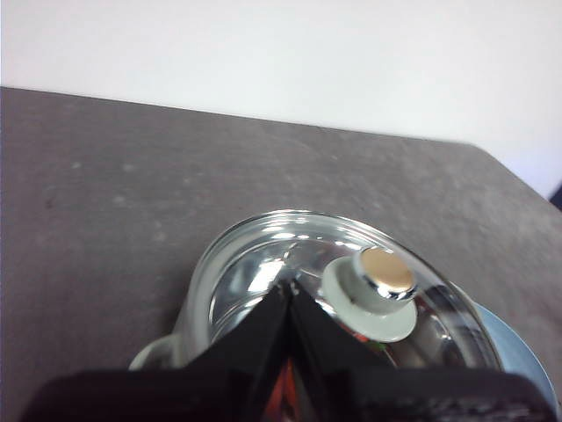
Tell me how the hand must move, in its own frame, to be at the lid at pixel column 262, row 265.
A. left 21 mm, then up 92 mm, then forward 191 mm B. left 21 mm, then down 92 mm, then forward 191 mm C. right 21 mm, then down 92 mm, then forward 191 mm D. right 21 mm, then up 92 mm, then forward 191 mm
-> B. left 21 mm, then down 92 mm, then forward 191 mm
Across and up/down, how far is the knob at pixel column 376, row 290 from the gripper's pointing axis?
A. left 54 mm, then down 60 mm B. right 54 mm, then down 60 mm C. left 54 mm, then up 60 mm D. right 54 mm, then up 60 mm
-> B. right 54 mm, then down 60 mm
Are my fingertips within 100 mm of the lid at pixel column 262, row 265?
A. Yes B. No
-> B. No
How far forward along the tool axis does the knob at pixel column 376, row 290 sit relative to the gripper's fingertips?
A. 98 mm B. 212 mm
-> A. 98 mm
